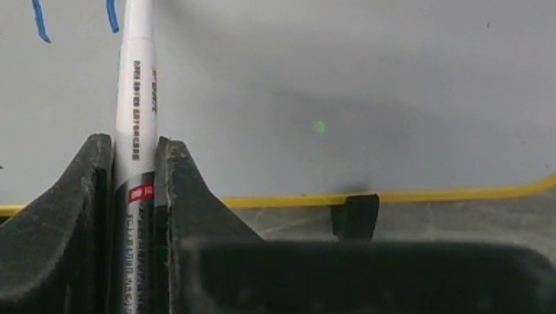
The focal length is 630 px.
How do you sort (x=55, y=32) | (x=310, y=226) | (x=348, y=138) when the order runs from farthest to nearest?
(x=310, y=226), (x=348, y=138), (x=55, y=32)

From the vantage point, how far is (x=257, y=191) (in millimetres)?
268

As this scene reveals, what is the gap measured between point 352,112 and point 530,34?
65 mm

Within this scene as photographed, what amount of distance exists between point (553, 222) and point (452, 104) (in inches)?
4.32

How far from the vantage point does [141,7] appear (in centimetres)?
16.6

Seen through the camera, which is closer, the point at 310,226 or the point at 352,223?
the point at 352,223

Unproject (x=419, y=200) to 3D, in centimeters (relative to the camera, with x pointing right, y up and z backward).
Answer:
(5.8, -1.7, -28.7)

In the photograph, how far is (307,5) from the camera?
204 mm

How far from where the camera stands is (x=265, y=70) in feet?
0.726

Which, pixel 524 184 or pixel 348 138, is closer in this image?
pixel 348 138

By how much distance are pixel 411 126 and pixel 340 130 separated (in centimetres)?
2.7

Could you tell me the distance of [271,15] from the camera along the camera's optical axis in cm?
20.5

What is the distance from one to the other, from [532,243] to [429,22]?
0.148 m

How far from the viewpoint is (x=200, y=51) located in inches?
8.31

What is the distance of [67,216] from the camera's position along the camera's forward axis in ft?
0.316

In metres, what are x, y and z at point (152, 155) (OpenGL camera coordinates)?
(-0.027, 0.000, -0.134)

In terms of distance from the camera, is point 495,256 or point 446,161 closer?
point 495,256

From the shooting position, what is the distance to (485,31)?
0.732 feet

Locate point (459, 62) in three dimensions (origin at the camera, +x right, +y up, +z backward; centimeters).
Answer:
(6.3, 3.4, -23.2)

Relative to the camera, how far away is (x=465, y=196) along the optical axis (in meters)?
0.289

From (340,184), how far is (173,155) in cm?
14.7

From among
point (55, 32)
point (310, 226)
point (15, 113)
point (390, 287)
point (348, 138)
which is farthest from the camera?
point (310, 226)

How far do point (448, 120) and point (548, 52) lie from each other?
41 mm
